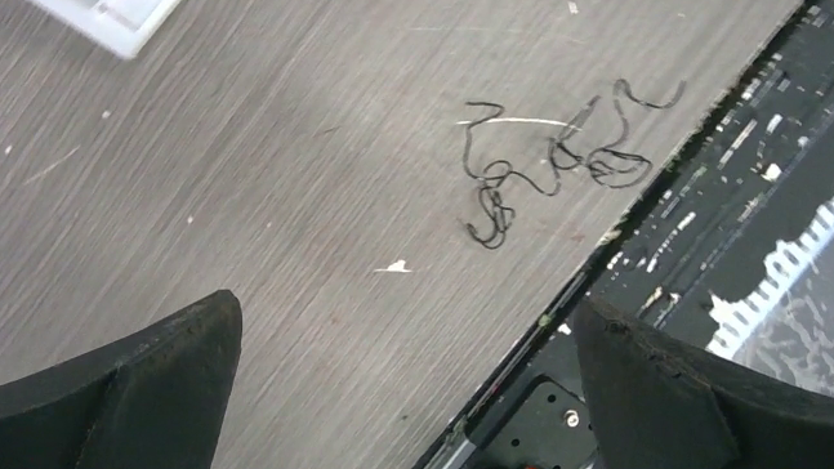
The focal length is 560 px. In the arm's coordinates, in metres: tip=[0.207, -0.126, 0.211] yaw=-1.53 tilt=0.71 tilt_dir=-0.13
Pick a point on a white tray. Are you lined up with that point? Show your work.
White tray: at (116, 10)
Going straight down, the gripper lands at: (364, 207)
Offset right in the image ~ -0.117 m
Offset up in the image ~ 0.102 m
Image right, in the arm's axes = (cos(yaw), sin(yaw)) = (cos(-1.53), sin(-1.53)) = (0.041, -0.999)
Image up, in the arm's axes = (-sin(yaw), cos(yaw)) = (0.999, 0.041)
Move = offset right * image right + offset up * image up = -0.117 * (0.041, -0.999) + 0.102 * (0.999, 0.041) = (0.097, 0.121) m
Goal = tip + move = (0.207, -0.126) + (0.097, 0.121) = (0.304, -0.005) m
Length of the move = sqrt(0.097**2 + 0.121**2) = 0.155 m
Lined up (within 0.02 m)? 0.155 >= 0.02, so no
